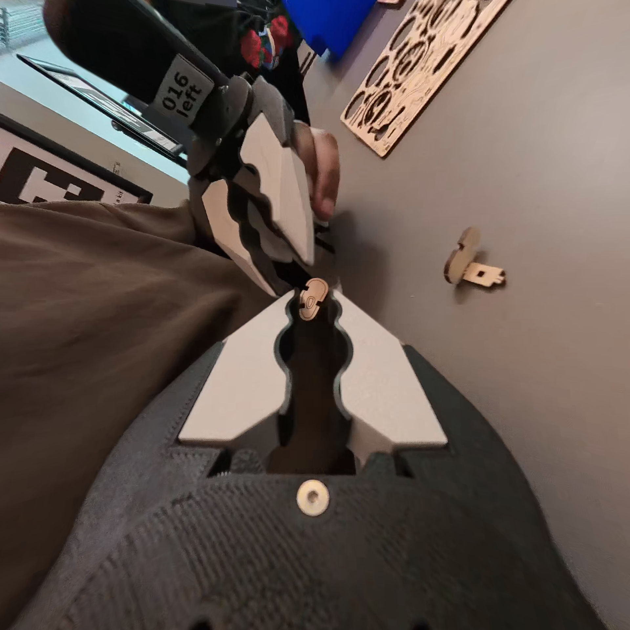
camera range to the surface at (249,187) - 19.0 centimetres
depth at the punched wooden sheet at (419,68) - 22.8 centimetres
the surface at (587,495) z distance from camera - 8.2 centimetres
